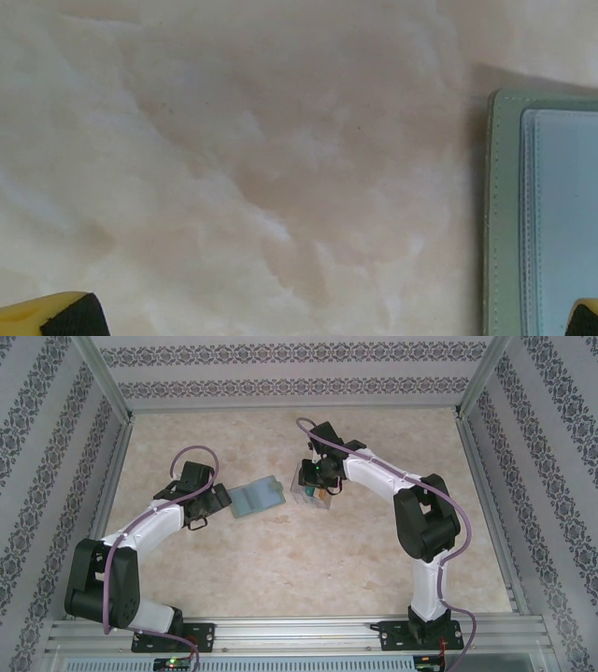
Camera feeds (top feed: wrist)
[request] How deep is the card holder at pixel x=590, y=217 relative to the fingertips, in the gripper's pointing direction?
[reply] Roughly 2.6in
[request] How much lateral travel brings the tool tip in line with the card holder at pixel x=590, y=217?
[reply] Right 3.5in
